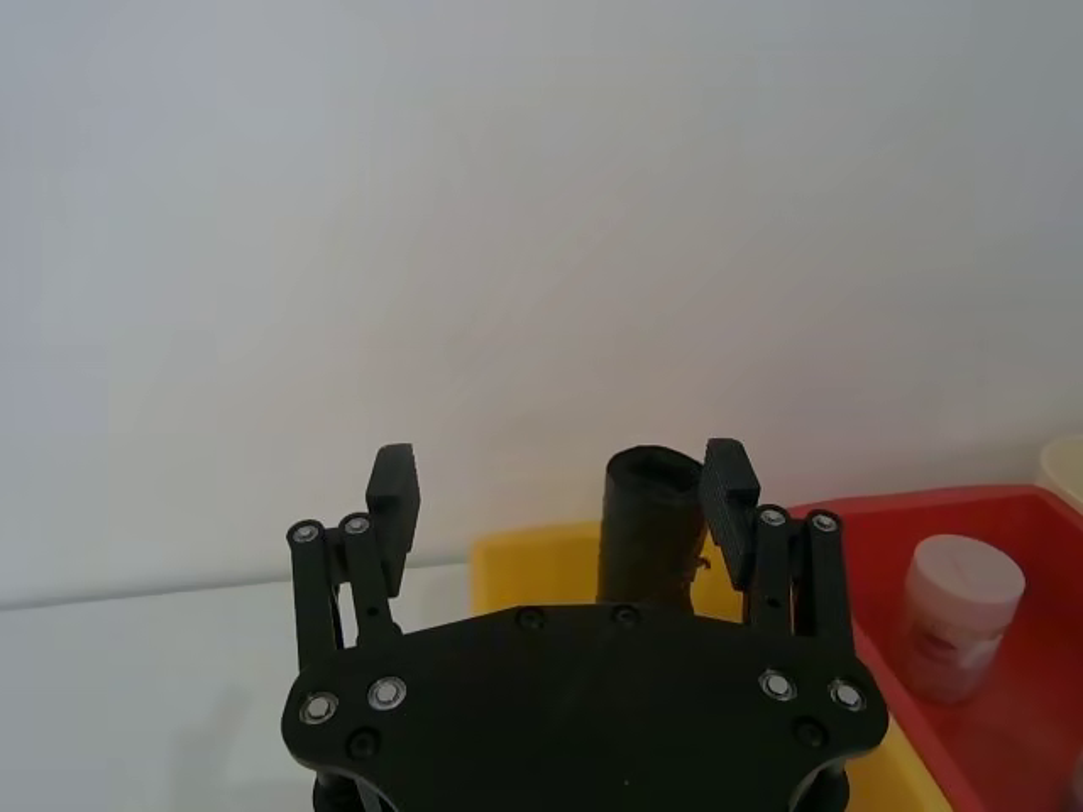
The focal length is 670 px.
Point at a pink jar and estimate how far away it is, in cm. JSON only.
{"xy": [965, 587], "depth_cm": 33.9}
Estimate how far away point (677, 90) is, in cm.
34.6
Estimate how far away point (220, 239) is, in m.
0.35
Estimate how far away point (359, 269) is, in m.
0.36
